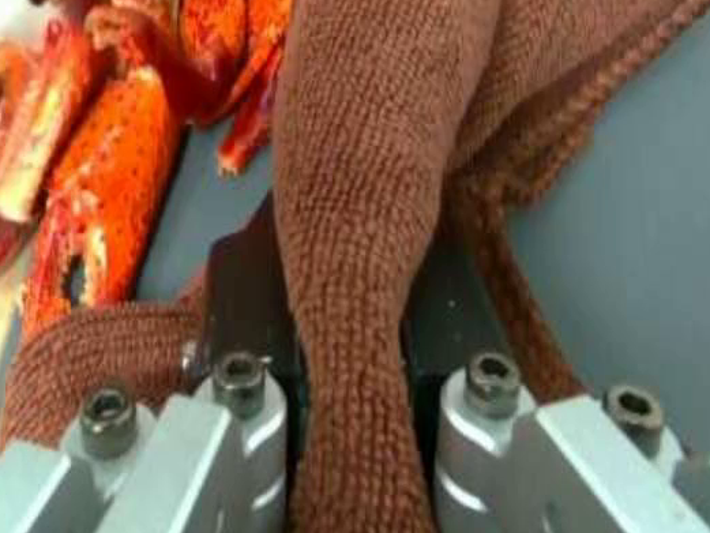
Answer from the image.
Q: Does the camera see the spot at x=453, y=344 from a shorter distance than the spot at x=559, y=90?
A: Yep.
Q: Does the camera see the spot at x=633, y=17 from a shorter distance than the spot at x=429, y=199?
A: Nope.
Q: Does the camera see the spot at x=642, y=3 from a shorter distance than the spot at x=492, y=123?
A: Nope.
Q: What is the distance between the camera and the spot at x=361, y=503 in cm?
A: 9.0
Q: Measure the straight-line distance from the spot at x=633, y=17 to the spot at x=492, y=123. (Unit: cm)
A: 5.0
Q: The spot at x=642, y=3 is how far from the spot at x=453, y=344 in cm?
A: 9.8
